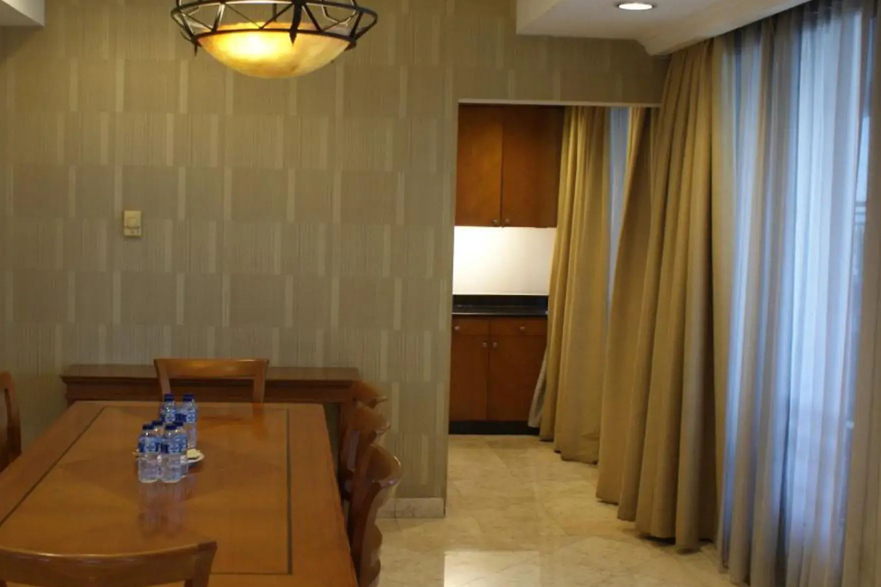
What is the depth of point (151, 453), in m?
3.186
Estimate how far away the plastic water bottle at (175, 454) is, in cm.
318.9
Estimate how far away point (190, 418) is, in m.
3.551
